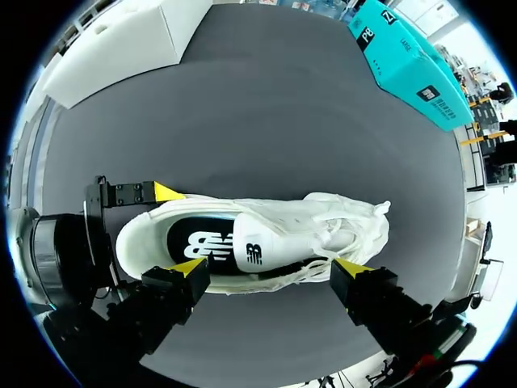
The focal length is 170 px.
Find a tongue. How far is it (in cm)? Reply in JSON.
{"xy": [261, 250], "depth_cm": 12.8}
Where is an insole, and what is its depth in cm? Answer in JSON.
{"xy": [195, 238], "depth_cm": 15.4}
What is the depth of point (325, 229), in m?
0.131
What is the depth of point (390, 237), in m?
0.247
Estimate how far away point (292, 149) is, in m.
0.218
